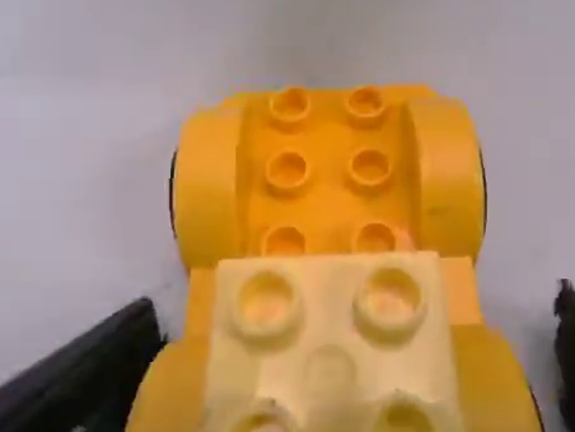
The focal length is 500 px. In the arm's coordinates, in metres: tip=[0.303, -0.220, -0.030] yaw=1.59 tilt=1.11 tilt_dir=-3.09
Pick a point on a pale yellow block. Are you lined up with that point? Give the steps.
Pale yellow block: at (330, 342)
Where the gripper would land if lowered vertically: (359, 323)
Error right in the picture: about -0.002 m
Error up in the picture: about -0.012 m
Picture right, in the arm's axes = (cos(yaw), sin(yaw)) = (cos(1.59), sin(1.59)) = (-0.019, 1.000)
Picture up, in the arm's axes = (-sin(yaw), cos(yaw)) = (-1.000, -0.019)
Move = error right * picture right + error up * picture up = -0.002 * (-0.019, 1.000) + (-0.012) * (-1.000, -0.019) = (0.012, -0.002) m
New position = tip + move = (0.303, -0.220) + (0.012, -0.002) = (0.315, -0.222) m
Distance to move = sqrt(0.012^2 + (-0.002)^2) = 0.012 m
Lined up (within 0.02 m)? 0.012 < 0.02, so yes
